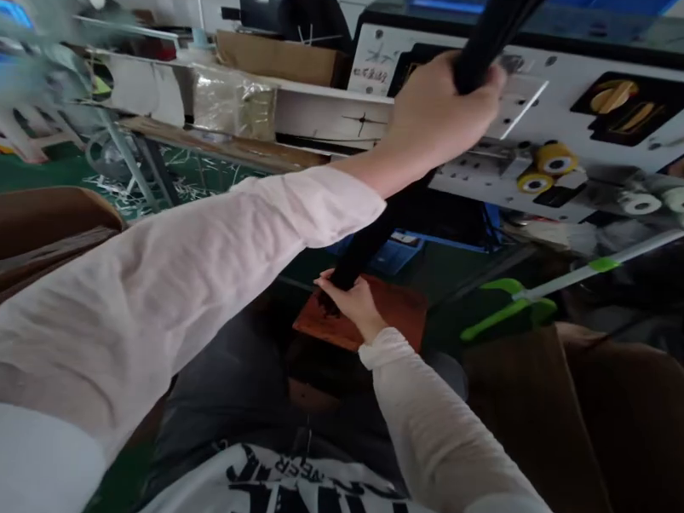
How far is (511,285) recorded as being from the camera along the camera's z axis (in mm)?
1247

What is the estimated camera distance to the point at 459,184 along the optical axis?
45.2 cm

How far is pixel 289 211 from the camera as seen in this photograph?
15.2 cm

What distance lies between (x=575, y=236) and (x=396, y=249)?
100.9 centimetres

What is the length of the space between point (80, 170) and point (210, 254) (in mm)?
2407

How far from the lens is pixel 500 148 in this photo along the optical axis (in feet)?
1.263

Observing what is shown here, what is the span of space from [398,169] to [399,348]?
0.314m

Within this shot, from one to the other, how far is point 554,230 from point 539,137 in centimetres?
27.1

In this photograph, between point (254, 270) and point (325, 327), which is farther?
point (325, 327)

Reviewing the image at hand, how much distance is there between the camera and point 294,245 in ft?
0.550

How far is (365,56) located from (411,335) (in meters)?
0.625

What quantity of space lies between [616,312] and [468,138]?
1.794 meters

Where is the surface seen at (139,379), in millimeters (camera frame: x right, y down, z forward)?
(-101, 80, 129)

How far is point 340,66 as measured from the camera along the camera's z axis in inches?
14.96

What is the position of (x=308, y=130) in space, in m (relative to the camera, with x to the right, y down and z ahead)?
(-0.056, -0.277, 0.422)

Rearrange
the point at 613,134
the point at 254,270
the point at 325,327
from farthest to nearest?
the point at 325,327 → the point at 613,134 → the point at 254,270

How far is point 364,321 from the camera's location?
0.416m

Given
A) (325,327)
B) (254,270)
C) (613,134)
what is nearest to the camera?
(254,270)

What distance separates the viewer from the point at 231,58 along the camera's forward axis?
40.6cm

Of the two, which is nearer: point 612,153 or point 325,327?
point 612,153

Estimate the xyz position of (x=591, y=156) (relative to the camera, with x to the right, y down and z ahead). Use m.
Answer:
(0.323, -0.174, 0.369)

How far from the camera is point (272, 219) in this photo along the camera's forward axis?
0.151 meters
